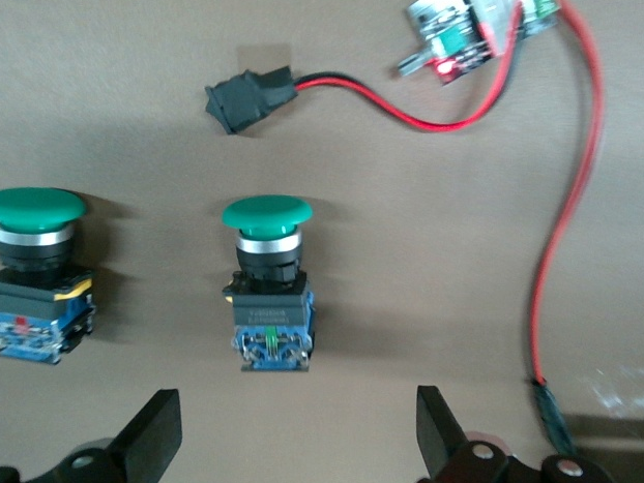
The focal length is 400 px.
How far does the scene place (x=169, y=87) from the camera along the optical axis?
181 millimetres

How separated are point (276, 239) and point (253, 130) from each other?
5.4 centimetres

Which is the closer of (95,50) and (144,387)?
(95,50)

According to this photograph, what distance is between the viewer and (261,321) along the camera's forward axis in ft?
0.590

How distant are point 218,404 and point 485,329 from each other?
0.500ft

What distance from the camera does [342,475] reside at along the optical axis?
0.237 meters

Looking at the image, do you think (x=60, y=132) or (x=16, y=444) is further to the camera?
(x=16, y=444)

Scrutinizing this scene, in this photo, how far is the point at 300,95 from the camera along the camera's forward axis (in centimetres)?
18.0

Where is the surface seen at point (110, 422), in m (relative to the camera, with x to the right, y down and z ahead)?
(-0.124, 0.106, 0.233)

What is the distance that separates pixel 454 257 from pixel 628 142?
0.304 feet

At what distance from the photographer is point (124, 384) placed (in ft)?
0.739

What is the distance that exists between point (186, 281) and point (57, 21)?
0.129m

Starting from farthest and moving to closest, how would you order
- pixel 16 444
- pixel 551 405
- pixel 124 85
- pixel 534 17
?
pixel 16 444 → pixel 551 405 → pixel 124 85 → pixel 534 17

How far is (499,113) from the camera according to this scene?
0.178m

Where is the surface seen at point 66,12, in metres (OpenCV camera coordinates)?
(-0.110, -0.098, 0.174)

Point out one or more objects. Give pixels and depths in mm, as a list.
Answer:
- green-capped buttons (266,287): 180 mm

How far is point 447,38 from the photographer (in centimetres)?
16.3

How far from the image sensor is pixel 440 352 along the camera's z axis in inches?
8.35
